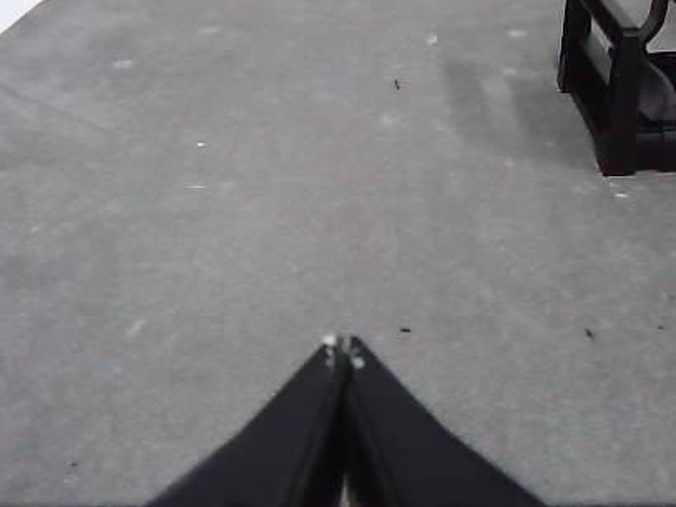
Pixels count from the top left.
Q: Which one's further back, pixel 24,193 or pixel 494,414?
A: Pixel 24,193.
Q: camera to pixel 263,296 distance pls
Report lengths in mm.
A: 337 millimetres.
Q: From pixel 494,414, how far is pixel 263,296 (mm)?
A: 116 millimetres.
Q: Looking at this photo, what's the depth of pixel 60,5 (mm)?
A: 719 millimetres.
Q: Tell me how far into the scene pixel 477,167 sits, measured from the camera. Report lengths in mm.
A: 416 millimetres.
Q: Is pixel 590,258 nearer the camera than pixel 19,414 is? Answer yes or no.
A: No.
